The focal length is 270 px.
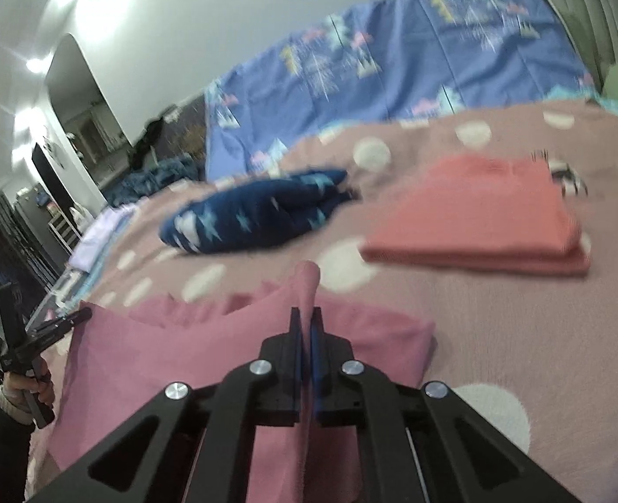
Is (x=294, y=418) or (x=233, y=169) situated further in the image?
(x=233, y=169)

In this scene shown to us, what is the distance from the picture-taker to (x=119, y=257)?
0.664m

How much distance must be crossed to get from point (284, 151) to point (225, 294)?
27.99 inches

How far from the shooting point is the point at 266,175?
0.708m

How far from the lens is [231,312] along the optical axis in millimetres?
226

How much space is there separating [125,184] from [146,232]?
0.616 meters

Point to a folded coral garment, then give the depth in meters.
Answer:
(478,217), 0.189 meters

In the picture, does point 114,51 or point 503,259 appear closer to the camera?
point 503,259

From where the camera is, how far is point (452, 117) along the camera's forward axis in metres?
0.448

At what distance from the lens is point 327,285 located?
0.737ft

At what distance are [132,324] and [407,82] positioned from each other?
894 mm

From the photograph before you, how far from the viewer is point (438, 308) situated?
0.527ft

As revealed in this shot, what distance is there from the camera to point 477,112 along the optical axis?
420 millimetres

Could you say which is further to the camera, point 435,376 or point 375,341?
point 375,341

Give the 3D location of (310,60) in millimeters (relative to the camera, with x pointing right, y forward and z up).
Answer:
(9, 768, 665)

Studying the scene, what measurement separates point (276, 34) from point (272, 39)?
0.030 meters

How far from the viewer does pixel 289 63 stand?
31.65 inches

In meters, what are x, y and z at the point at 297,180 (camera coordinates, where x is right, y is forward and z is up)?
(-0.016, 0.364, 0.098)
